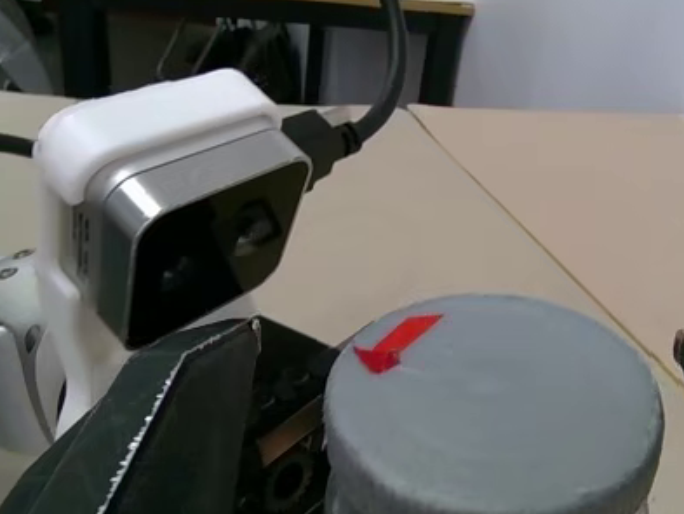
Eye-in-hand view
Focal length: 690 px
<question>depth from camera for the spot at (x=427, y=342)
Answer in centimeters.</question>
<answer>The spot at (x=427, y=342) appears at a camera distance of 8.8 cm.</answer>
<question>Which has the lower depth value, the spot at (x=265, y=216) or the grey lid at pixel (x=489, y=420)?</question>
<answer>Comparing the spot at (x=265, y=216) with the grey lid at pixel (x=489, y=420), the nearer to the camera is the grey lid at pixel (x=489, y=420).</answer>
<question>Calculate the distance from the grey lid at pixel (x=489, y=420) to the spot at (x=160, y=284). Answer in centimeters.</question>
<answer>The Euclidean distance from the grey lid at pixel (x=489, y=420) to the spot at (x=160, y=284) measures 7.3 cm.</answer>
